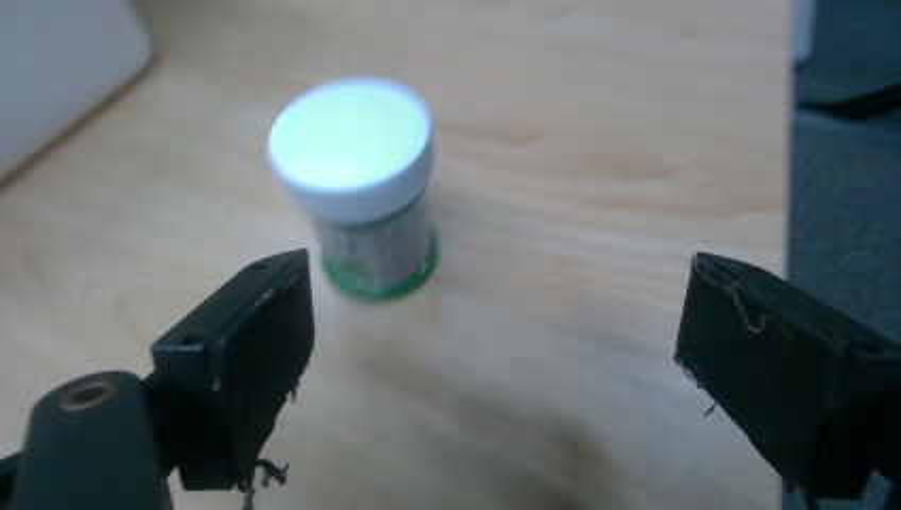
**Question:** Does a 0.06 m opening suffice to grasp the round container across its width?
[A] Yes
[B] No
**Answer:** A

**Question:** What is the depth value of the round container?
[A] 0.111 m
[B] 0.063 m
[C] 0.036 m
**Answer:** A

**Question:** Please tell me how long the round container is.
[A] 0.029 m
[B] 0.043 m
[C] 0.065 m
**Answer:** C

